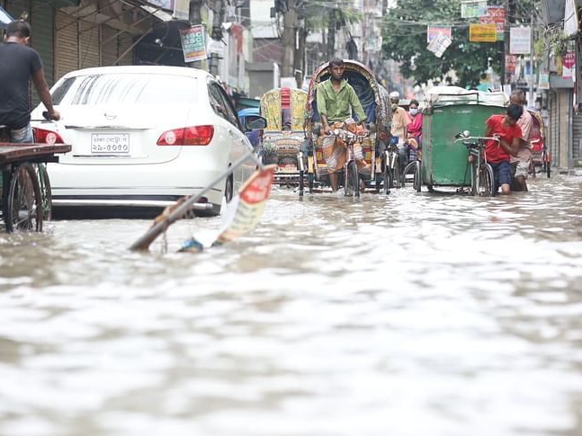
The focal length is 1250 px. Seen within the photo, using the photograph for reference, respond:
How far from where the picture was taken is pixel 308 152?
695 inches

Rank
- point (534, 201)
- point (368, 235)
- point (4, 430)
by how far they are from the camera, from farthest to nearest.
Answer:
point (534, 201), point (368, 235), point (4, 430)

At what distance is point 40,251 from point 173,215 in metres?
1.00

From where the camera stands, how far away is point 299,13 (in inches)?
1845

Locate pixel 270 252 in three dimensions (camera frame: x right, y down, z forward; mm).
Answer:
(-140, 231, 8491)

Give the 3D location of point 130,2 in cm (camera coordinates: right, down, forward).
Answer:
(-302, -408, 2368)

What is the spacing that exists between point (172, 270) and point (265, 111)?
17663 millimetres

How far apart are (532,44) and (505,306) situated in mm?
40299

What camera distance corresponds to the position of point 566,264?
25.6ft

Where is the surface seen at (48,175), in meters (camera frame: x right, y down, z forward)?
(-2.13, -0.37, 11.00)

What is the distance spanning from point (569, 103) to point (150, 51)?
18050mm

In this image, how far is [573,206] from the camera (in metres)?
14.8

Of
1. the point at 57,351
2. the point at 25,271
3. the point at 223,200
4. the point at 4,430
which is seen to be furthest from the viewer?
the point at 223,200

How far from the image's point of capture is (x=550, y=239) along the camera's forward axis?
9.66 metres

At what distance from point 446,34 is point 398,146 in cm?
2570

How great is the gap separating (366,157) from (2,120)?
8.79 m

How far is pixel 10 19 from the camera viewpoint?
13667 mm

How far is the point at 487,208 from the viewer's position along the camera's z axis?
14.3 meters

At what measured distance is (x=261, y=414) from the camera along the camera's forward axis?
3.78 metres

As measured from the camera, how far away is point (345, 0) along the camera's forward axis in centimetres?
5564

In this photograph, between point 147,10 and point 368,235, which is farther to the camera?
point 147,10

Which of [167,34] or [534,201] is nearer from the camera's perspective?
[534,201]

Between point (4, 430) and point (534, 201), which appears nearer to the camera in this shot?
point (4, 430)
